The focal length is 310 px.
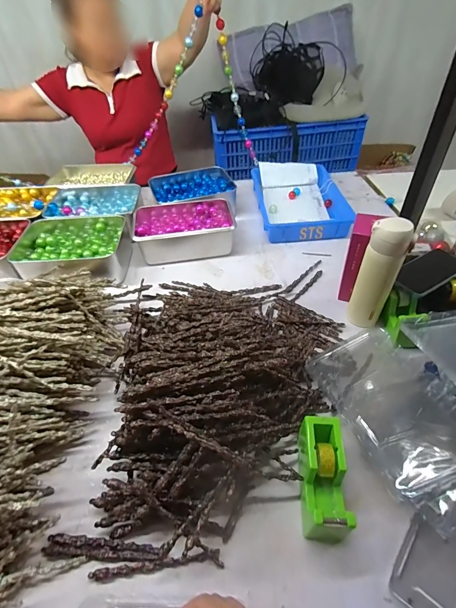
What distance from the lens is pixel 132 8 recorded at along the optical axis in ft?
4.58

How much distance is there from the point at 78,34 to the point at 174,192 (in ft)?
1.93

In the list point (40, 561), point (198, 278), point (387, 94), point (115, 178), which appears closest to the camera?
point (40, 561)

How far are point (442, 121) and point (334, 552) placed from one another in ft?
2.08

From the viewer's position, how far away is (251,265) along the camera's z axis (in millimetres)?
774

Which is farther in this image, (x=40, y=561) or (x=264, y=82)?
(x=264, y=82)

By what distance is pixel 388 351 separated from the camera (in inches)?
22.50

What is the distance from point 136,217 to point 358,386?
25.45 inches

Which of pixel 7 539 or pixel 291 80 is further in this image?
pixel 291 80

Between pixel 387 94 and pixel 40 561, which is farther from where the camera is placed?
pixel 387 94

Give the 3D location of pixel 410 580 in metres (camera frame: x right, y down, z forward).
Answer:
(0.212, 0.321, 0.343)

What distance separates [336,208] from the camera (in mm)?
919

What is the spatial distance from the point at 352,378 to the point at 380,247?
0.739ft

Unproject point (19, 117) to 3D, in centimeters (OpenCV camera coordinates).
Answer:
(-70.6, -63.2, 111.2)

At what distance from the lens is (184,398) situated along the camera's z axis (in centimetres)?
39.7

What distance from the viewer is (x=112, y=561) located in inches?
14.85

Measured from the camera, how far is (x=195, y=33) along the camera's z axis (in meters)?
0.85

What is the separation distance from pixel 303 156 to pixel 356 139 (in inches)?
9.13

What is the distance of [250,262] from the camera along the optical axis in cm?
78.3

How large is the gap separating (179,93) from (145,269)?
1.18 m

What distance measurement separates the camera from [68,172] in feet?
3.40

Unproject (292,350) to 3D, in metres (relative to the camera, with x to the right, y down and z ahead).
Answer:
(0.116, 0.083, 0.550)

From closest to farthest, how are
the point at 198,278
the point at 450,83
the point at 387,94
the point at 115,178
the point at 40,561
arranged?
the point at 40,561 < the point at 450,83 < the point at 198,278 < the point at 115,178 < the point at 387,94
